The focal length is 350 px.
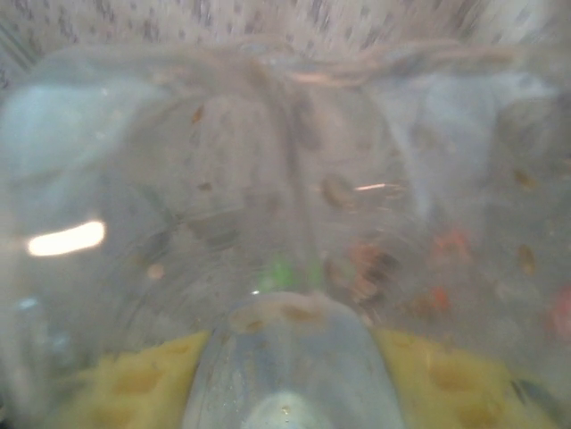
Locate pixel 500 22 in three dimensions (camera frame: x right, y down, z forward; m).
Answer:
(0.260, -0.233, 0.418)

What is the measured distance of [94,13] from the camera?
59.3 cm

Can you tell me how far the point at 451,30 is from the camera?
17.36 inches

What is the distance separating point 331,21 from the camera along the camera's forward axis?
1.573 feet

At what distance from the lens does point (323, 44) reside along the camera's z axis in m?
0.507

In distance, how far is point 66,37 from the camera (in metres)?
0.649

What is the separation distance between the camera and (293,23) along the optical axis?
498 millimetres

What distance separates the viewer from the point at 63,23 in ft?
2.061

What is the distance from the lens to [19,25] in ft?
1.917

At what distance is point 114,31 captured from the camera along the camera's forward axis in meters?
0.606
